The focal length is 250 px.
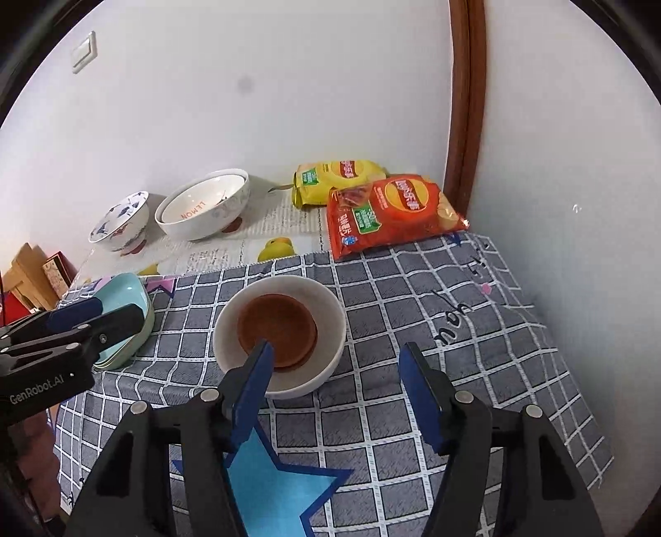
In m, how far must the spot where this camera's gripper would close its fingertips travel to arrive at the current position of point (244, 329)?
0.120

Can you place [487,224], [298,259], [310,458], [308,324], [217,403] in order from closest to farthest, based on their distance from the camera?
[217,403]
[310,458]
[308,324]
[298,259]
[487,224]

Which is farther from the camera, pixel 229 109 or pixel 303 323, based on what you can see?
pixel 229 109

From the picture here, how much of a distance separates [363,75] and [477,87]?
9.04 inches

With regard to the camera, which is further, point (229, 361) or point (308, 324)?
point (308, 324)

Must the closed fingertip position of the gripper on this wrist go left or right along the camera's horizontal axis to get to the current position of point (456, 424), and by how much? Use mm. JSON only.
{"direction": "right", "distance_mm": 35}

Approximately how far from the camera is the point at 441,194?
1.092 feet

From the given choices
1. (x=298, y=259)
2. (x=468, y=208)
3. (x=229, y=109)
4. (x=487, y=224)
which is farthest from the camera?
(x=468, y=208)

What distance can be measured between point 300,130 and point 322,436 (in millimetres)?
512

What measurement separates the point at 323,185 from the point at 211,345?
0.303 metres

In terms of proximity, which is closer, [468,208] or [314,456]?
[314,456]

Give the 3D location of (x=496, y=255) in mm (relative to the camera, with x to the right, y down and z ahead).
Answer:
(270, -44, 367)

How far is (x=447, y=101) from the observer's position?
40.8cm

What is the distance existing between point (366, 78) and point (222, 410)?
21.34 inches

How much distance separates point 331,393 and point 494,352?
0.581 feet

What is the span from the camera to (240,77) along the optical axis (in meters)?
0.344

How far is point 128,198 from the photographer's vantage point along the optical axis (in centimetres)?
44.8

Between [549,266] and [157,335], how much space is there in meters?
0.598

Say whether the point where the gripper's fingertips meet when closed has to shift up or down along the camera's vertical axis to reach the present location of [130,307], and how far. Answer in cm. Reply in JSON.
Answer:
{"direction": "up", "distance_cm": 2.1}

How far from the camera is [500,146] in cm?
35.9

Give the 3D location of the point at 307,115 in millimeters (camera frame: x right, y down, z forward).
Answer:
(-58, -330, 425)

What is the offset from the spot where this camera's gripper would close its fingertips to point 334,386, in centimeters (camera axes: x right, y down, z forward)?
(-0.2, 6.2, 9.6)

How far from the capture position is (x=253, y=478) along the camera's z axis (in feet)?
0.555

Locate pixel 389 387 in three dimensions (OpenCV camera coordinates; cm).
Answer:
(5.1, 10.0, 22.2)

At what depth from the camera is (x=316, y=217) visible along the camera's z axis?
1.386 ft

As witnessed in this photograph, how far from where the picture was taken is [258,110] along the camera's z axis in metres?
0.402

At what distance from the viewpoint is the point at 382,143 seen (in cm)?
48.2
